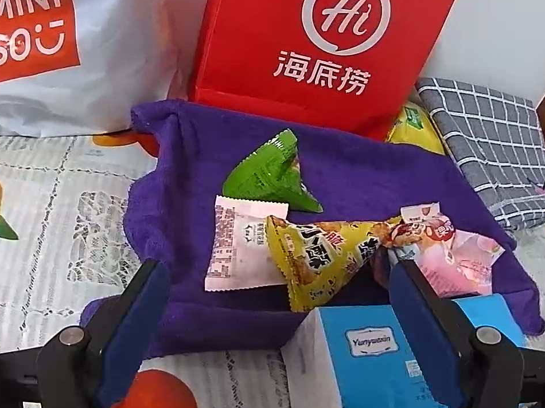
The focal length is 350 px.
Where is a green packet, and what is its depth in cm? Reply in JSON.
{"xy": [269, 172], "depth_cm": 26.1}
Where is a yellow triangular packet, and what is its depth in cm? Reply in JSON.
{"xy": [320, 255], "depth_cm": 21.4}
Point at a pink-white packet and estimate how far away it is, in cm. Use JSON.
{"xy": [237, 250], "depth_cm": 22.5}
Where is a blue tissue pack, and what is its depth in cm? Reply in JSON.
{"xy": [372, 387], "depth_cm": 13.4}
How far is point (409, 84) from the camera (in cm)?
35.8
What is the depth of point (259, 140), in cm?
33.6
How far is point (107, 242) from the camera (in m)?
0.214
